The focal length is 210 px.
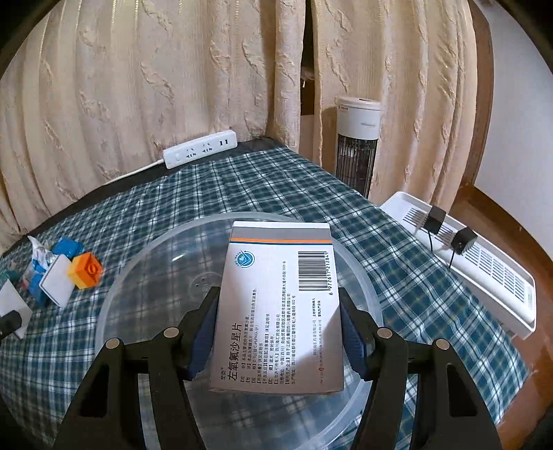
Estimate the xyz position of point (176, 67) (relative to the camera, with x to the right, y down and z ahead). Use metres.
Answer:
(-0.223, -0.373, 0.326)

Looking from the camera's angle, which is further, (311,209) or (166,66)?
(166,66)

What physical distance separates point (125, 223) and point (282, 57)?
45.4cm

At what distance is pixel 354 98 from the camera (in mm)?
429

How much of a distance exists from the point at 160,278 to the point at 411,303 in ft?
0.806

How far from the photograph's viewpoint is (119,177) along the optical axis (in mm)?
423

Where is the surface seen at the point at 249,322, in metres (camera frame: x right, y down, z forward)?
(-0.013, 0.042, 0.095)

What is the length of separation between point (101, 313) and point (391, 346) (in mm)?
209

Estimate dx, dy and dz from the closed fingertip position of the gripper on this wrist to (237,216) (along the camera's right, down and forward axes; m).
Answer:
(-0.041, -0.055, 0.086)

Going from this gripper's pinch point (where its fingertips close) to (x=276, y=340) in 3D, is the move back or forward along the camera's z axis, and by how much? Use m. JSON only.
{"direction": "back", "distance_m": 0.039}

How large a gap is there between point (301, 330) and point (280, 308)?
0.051ft

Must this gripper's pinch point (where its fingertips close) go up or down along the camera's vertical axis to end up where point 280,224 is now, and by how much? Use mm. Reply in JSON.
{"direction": "up", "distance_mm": 43}

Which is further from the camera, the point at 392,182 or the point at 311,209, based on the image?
the point at 392,182

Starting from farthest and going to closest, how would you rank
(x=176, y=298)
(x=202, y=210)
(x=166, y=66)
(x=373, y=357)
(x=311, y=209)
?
(x=166, y=66)
(x=202, y=210)
(x=311, y=209)
(x=176, y=298)
(x=373, y=357)

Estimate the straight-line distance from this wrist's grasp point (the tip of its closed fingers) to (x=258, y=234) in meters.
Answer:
0.038

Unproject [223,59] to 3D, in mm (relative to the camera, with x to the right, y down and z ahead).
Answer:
(-113, -372, 329)

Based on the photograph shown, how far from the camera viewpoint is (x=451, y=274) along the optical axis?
0.168 m

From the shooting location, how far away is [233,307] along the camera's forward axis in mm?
101

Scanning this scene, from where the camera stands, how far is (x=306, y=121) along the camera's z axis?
1.635ft

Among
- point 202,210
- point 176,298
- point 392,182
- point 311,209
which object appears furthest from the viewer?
point 392,182

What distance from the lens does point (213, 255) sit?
219 millimetres

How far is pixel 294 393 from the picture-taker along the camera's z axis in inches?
2.86

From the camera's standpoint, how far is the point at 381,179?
0.749 metres

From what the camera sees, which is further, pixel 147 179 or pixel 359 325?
pixel 147 179

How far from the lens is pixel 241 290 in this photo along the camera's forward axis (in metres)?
0.107

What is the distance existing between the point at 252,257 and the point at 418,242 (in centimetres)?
20.2

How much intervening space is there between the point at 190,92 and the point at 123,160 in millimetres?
234
